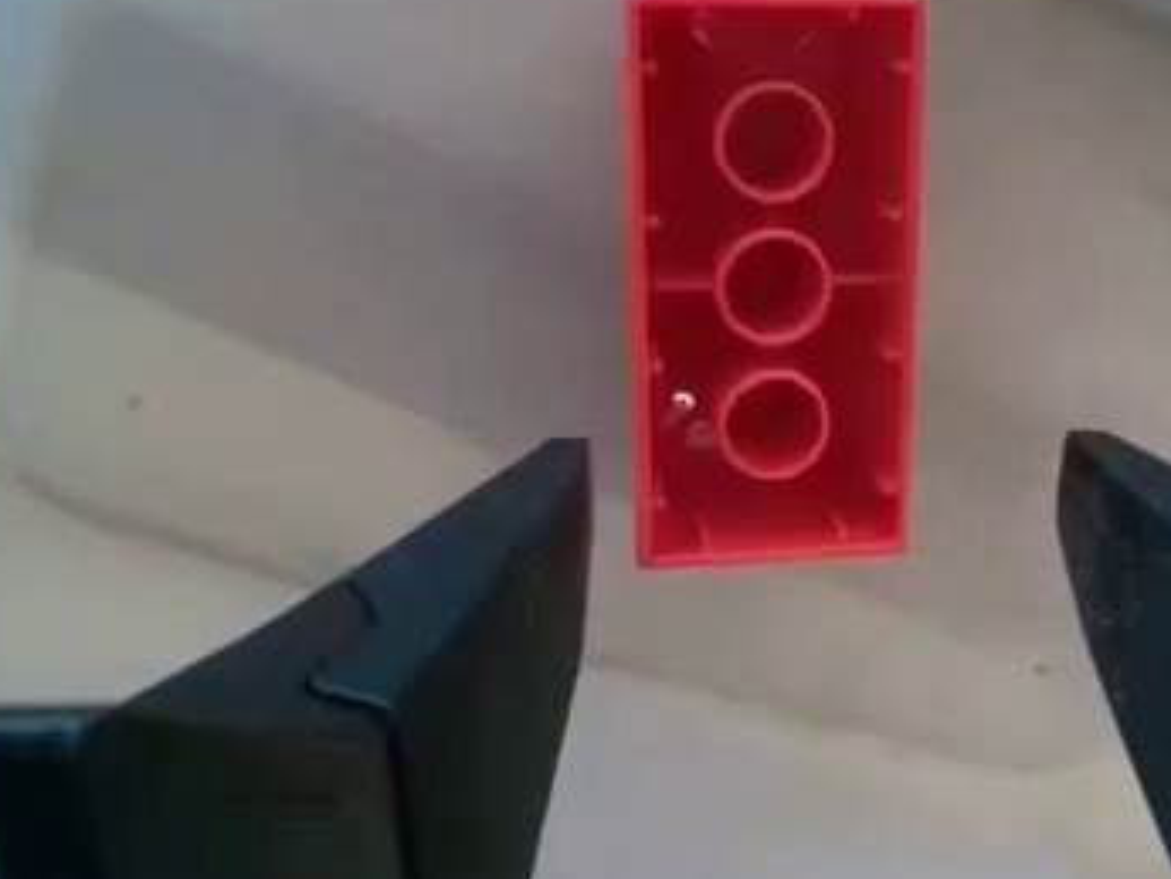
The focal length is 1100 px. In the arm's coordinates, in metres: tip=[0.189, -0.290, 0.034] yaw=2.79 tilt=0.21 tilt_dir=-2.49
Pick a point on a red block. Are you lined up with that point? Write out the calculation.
Red block: pixel (775, 72)
Where the gripper would land: (813, 431)
Offset right in the picture ≈ -0.005 m
Offset up in the picture ≈ 0.040 m
Picture right, in the arm's axes = (cos(yaw), sin(yaw)) = (cos(2.79), sin(2.79)) = (-0.939, 0.344)
Picture up, in the arm's axes = (-sin(yaw), cos(yaw)) = (-0.344, -0.939)
Move = offset right * picture right + offset up * picture up = -0.005 * (-0.939, 0.344) + 0.040 * (-0.344, -0.939) = (-0.009, -0.039) m
New position = tip + move = (0.189, -0.290) + (-0.009, -0.039) = (0.180, -0.329) m
Length of the move = sqrt((-0.009)^2 + (-0.039)^2) = 0.040 m
Lined up (within 0.02 m)? 0.040 >= 0.02, so no
